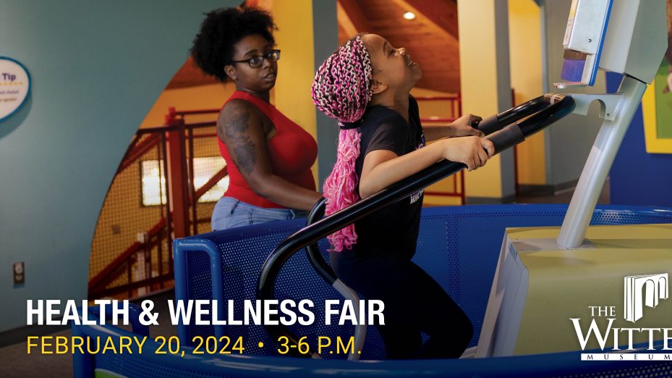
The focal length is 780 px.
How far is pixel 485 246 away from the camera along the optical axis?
9.20ft

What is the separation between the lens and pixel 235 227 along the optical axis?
2.54 m

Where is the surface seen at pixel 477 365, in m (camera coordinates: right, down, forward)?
(0.21, 0.26, 1.16)

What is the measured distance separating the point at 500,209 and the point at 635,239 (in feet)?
2.55

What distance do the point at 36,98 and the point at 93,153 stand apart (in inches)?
17.6

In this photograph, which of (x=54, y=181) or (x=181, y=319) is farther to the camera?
(x=54, y=181)

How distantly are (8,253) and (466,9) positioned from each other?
5.95 meters

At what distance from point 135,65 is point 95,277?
5.45 feet

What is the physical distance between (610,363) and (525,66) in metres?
8.77

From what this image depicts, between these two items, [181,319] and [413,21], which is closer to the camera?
[181,319]

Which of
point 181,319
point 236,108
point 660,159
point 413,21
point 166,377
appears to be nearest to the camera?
point 166,377

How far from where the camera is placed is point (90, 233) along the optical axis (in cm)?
457

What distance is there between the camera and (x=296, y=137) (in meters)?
2.98

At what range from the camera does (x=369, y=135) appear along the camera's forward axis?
2082mm

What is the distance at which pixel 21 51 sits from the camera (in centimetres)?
424

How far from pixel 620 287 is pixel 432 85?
11120 millimetres

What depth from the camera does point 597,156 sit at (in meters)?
1.92

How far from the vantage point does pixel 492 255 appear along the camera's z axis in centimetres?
279

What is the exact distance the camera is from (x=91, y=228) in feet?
15.0

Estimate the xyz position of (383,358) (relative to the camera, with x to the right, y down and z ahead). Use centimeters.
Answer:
(16, 58, 268)

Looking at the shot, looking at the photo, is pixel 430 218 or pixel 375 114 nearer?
pixel 375 114

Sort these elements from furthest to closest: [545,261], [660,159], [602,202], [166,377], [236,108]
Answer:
[602,202]
[660,159]
[236,108]
[545,261]
[166,377]

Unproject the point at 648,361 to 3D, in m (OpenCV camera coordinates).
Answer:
(0.48, 0.26, 1.18)
